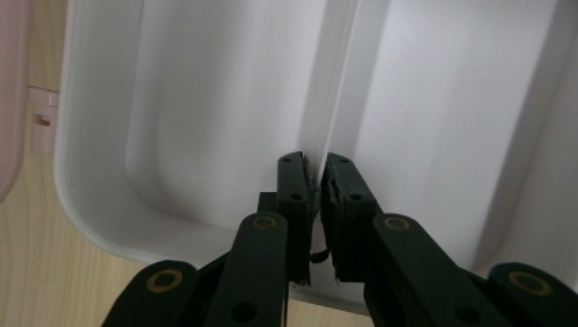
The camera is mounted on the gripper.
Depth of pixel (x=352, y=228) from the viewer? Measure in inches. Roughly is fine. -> approx. 3 inches
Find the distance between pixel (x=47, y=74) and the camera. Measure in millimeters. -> approx. 218 millimeters
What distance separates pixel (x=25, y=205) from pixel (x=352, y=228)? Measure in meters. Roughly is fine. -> approx. 0.28 meters
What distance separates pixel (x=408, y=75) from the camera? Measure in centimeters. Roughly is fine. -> approx. 16 centimeters
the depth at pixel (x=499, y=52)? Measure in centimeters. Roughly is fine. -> approx. 16 centimeters
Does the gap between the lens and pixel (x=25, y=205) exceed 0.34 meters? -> no
